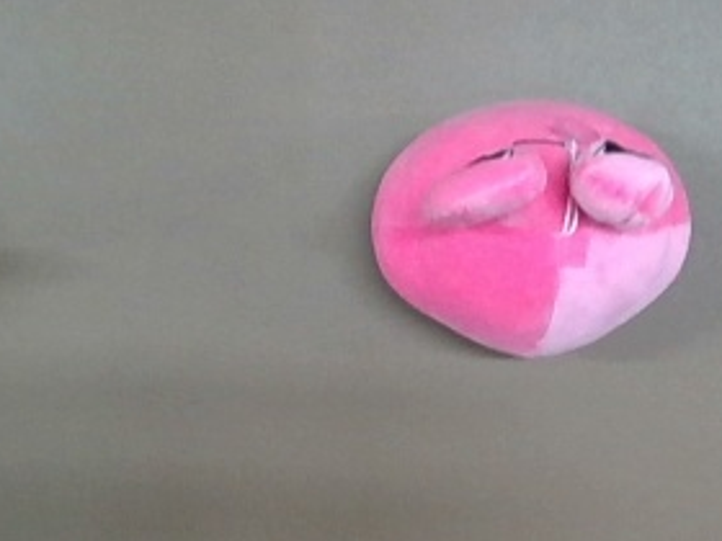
Give the pixel coordinates of a pink toy. (Use 'skip' if it's out of view.)

column 527, row 222

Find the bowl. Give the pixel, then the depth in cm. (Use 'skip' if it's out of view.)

skip

